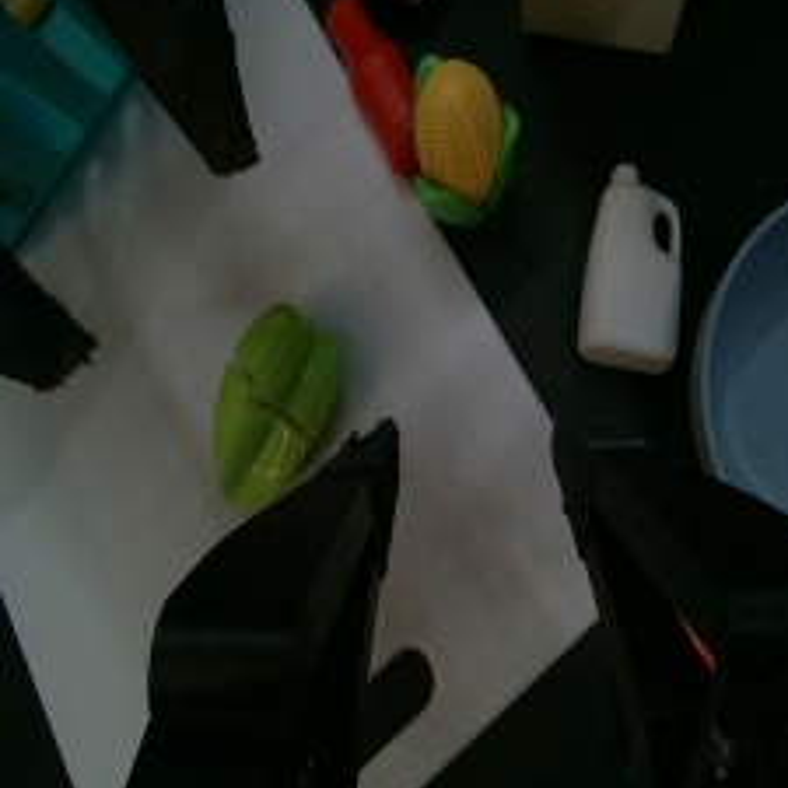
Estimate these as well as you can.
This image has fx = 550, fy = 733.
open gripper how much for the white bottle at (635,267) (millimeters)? 39 millimeters
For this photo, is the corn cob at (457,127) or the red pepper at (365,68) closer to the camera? The corn cob
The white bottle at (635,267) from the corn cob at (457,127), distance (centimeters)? 9 centimeters
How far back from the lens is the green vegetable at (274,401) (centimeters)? 23 centimeters
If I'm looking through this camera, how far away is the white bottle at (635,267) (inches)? 9 inches
